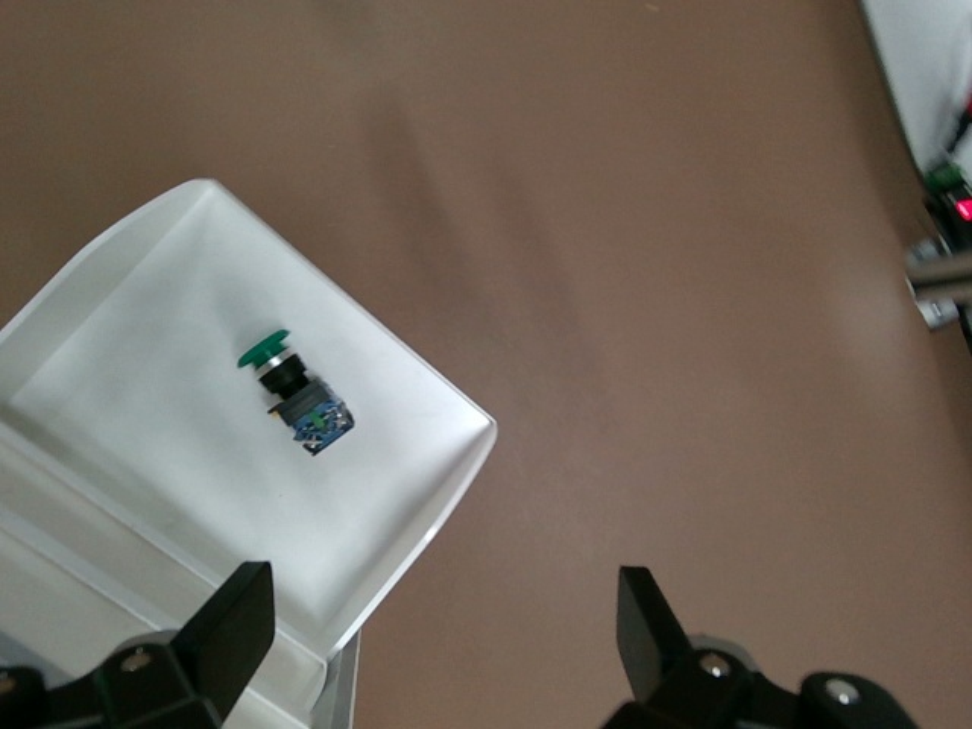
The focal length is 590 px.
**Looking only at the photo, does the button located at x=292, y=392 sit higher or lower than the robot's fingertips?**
higher

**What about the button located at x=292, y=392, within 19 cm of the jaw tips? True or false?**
false

